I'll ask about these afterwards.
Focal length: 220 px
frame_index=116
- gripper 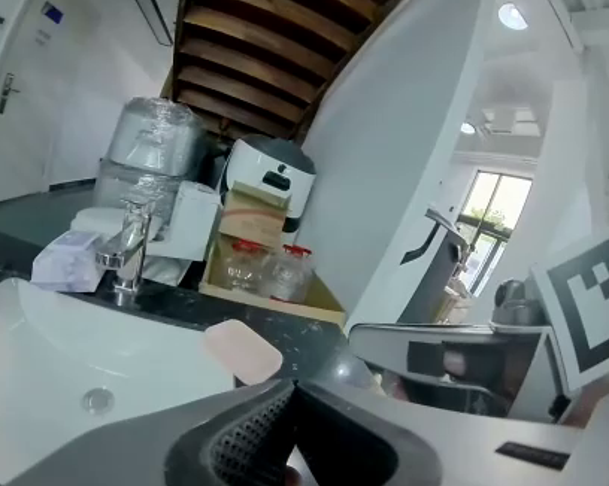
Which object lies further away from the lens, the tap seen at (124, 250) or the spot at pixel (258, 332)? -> In this photo, of the tap seen at (124, 250) and the spot at pixel (258, 332), the more distant one is the spot at pixel (258, 332).
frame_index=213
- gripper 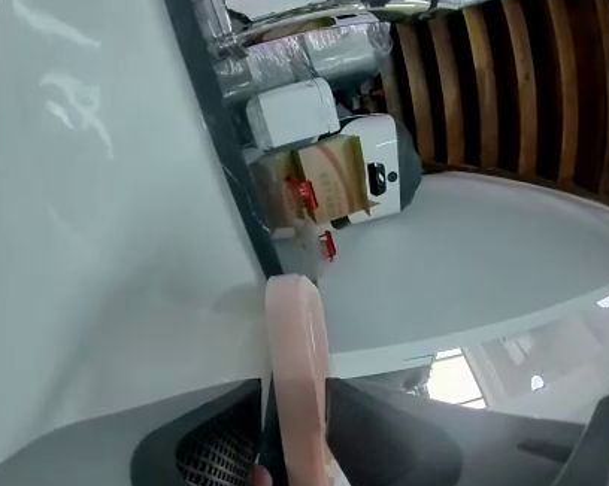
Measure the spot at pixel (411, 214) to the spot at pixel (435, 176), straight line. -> The real-world distance between the spot at pixel (411, 214) and the spot at pixel (435, 176) is approximately 97.2 centimetres.
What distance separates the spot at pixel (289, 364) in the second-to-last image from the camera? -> The estimated depth of the spot at pixel (289, 364) in the second-to-last image from the camera is 35.8 centimetres.
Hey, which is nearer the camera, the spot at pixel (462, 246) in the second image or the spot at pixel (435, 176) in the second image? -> Of the spot at pixel (462, 246) in the second image and the spot at pixel (435, 176) in the second image, the lower depth value goes to the spot at pixel (462, 246) in the second image.
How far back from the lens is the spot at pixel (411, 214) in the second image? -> In camera coordinates, the spot at pixel (411, 214) in the second image has a depth of 144.3 centimetres.
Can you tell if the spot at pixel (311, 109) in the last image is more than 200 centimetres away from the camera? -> No
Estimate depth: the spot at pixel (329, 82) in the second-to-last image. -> Seen from the camera, the spot at pixel (329, 82) in the second-to-last image lies at a depth of 168.0 centimetres.
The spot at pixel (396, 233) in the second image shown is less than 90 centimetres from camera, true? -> No
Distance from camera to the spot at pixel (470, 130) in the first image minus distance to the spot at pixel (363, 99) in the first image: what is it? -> The extra depth of the spot at pixel (470, 130) in the first image over the spot at pixel (363, 99) in the first image is 448.2 centimetres.
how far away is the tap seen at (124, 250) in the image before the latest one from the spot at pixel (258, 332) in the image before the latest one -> Measured point to point, the spot at pixel (258, 332) in the image before the latest one and the tap seen at (124, 250) in the image before the latest one are 27.9 centimetres apart.
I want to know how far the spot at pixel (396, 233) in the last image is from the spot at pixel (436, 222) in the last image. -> The actual distance between the spot at pixel (396, 233) in the last image and the spot at pixel (436, 222) in the last image is close to 27.6 centimetres.
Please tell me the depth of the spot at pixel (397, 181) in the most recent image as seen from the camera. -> The depth of the spot at pixel (397, 181) in the most recent image is 109.5 centimetres.
